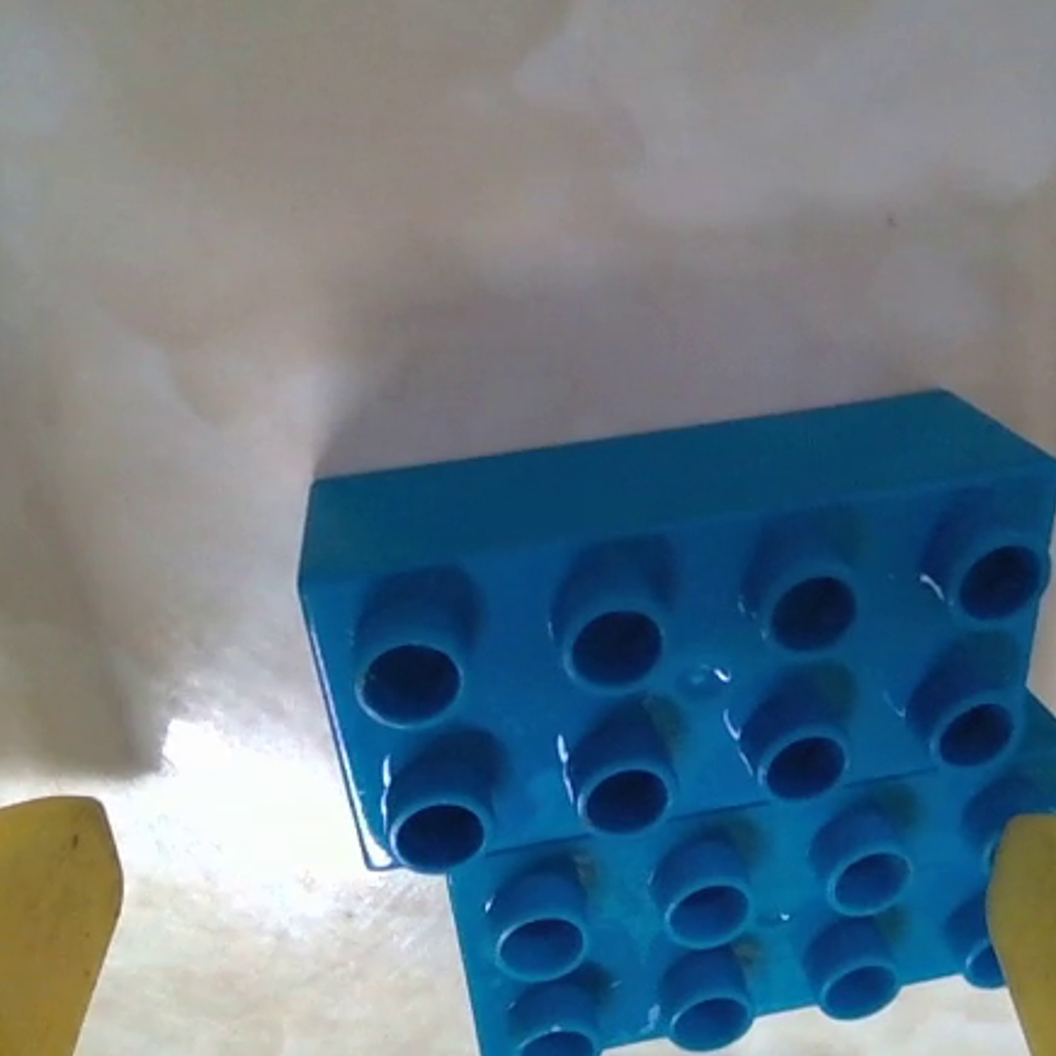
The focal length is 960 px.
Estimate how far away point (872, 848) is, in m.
0.093
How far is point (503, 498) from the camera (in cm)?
8.3
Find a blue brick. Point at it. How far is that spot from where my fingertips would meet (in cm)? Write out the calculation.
Where the fingertips would meet: at (555, 851), depth ≈ 9.4 cm
Blue brick: at (668, 627), depth ≈ 8.1 cm
Forward = object depth - fingertip depth = 8.1 - 9.4 = -1.3 cm
Right of the fingertips ≈ 0.9 cm
Down from the fingertips ≈ -2.4 cm
Distance = √(forward² + right² + down²) = √((-1.3)² + 0.9² + (-2.4)²) = 2.9 cm
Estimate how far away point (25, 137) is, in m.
0.073
